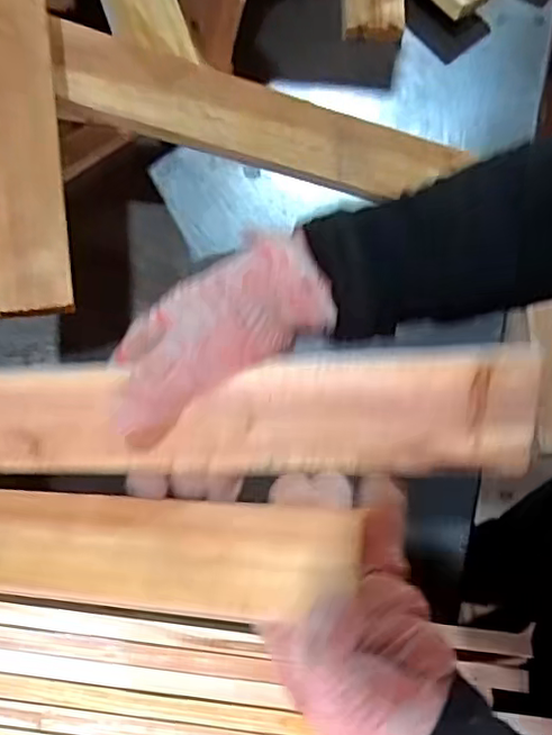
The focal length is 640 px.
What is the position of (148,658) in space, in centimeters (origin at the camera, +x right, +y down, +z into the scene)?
(-8.4, 19.4, 39.0)

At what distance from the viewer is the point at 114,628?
1.297 feet

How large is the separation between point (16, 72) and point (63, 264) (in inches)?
5.39

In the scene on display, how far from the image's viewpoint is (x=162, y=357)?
32.3 cm

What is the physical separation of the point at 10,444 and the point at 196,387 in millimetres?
127

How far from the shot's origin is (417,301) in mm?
376

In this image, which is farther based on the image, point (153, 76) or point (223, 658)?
point (153, 76)

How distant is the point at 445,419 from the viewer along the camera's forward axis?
33.7cm

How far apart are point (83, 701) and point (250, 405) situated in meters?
0.226

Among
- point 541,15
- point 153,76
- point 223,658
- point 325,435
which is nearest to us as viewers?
point 325,435

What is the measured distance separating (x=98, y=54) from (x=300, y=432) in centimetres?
33.0

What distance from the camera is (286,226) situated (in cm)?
60.8

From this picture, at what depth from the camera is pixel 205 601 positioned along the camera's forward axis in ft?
1.010

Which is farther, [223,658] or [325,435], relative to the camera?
[223,658]

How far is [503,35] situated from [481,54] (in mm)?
29

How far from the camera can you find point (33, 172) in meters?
0.436

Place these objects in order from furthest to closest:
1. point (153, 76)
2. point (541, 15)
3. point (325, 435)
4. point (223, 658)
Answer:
point (541, 15) → point (153, 76) → point (223, 658) → point (325, 435)

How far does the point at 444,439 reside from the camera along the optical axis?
340mm

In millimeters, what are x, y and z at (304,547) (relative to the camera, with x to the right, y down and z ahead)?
(13, 94, 317)

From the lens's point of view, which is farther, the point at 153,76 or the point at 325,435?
the point at 153,76

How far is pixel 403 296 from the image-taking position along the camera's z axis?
374 millimetres

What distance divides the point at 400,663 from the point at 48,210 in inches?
13.55

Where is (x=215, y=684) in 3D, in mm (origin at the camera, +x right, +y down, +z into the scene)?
(-40, 210, 389)
